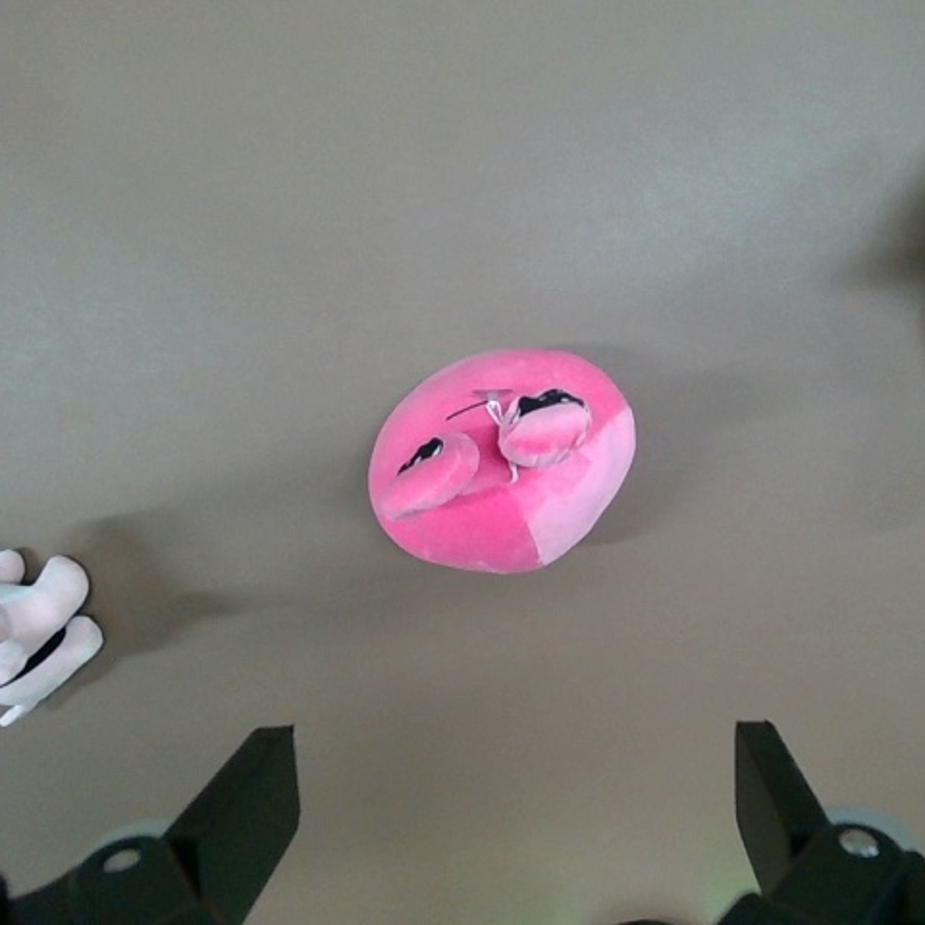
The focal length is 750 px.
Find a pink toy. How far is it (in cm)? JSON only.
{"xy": [500, 461], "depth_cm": 44.2}
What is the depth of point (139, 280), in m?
0.572
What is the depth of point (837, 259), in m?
0.555
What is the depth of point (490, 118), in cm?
54.2
